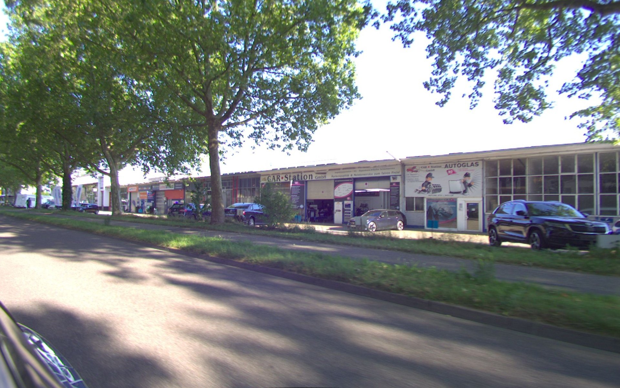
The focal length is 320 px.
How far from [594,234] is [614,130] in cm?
719

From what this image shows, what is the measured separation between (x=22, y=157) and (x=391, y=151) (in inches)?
1921

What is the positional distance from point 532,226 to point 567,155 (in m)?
14.9

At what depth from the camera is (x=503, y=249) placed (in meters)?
7.57

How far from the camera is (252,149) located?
20.5 metres

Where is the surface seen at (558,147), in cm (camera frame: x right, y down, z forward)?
(1500, -259, 1909)

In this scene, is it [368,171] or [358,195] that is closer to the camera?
[368,171]

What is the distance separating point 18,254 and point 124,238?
3939mm

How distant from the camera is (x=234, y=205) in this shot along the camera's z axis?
17.8 metres

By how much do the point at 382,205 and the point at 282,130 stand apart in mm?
16934

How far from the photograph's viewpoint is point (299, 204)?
14.8 metres

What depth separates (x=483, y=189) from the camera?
71.0ft

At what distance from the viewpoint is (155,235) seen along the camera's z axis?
11040 millimetres

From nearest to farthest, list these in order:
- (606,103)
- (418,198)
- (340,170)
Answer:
(606,103)
(418,198)
(340,170)

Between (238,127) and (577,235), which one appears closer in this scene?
(577,235)

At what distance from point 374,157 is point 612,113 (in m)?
15.5

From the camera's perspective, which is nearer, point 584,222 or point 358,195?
point 584,222

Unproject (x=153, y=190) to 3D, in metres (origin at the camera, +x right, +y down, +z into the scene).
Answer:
(-25.62, -0.33, 54.59)

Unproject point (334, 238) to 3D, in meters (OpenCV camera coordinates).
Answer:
(0.93, 1.40, 10.29)

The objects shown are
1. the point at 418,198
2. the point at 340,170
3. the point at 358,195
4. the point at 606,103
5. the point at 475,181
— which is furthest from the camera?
the point at 358,195

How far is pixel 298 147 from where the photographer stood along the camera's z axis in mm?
20870

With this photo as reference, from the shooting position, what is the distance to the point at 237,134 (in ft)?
75.0

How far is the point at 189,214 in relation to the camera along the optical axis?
2006cm
